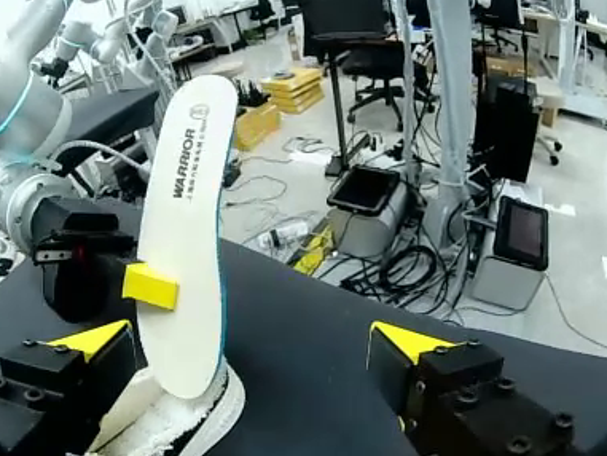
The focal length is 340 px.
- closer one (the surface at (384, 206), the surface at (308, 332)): the surface at (308, 332)
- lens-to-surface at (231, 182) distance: 2003mm
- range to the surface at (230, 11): 5075mm
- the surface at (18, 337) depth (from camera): 353mm
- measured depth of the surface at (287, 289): 387mm
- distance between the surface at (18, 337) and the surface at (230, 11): 6285mm
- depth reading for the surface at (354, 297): 366mm
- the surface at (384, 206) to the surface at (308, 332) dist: 838mm
